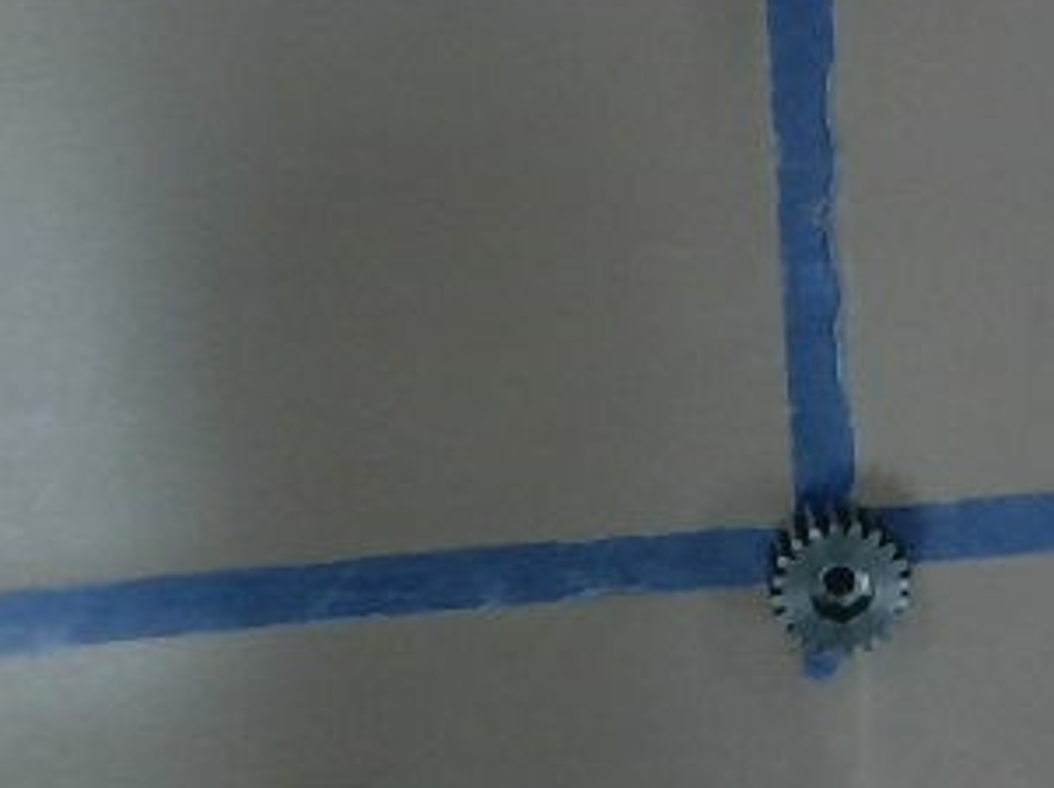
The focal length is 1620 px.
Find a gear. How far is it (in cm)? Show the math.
Pixel: (838, 565)
Endpoints: (772, 581), (908, 581)
Span in pixels = 908 − 772 = 136 px
Real span ≈ 2.1 cm
Distance from the camera = focal length × real span ÷ span in pixels = 1620 × 2.1 ÷ 136 = 25.0 cm
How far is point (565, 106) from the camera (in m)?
0.243
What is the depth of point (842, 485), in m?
0.255
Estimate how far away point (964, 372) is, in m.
0.253
